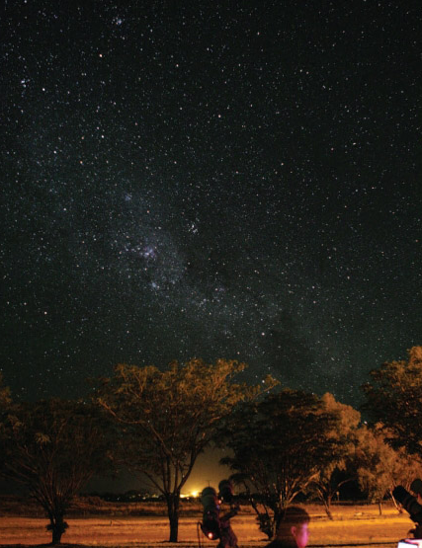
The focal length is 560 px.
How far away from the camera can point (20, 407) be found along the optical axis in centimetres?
2761

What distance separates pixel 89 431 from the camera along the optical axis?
2745 centimetres

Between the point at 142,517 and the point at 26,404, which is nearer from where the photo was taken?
the point at 26,404

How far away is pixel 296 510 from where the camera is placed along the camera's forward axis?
5.00 meters

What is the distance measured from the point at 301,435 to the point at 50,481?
12.2 meters

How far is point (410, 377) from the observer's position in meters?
20.6

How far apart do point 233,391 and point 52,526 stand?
1041 centimetres

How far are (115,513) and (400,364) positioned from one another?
42212mm

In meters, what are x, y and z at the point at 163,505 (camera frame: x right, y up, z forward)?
(-5.93, -28.99, 68.51)

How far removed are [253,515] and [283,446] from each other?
108 ft

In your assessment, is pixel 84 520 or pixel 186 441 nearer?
pixel 186 441

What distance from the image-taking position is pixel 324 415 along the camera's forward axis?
2568 centimetres

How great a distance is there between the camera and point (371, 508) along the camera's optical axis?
61.1 metres

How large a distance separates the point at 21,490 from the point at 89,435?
6.11m

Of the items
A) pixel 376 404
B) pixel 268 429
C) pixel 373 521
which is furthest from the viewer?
pixel 373 521

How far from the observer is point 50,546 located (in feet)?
78.7

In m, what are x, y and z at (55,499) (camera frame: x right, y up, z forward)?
(-7.42, -10.80, 26.34)

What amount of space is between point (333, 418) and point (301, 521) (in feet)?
71.5

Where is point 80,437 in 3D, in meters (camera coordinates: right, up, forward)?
(-6.34, -8.01, 26.91)

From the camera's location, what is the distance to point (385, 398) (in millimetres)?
20897

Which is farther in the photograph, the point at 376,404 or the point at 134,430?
the point at 134,430

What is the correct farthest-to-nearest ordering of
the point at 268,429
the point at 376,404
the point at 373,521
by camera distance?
the point at 373,521
the point at 268,429
the point at 376,404

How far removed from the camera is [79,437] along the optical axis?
88.1 feet
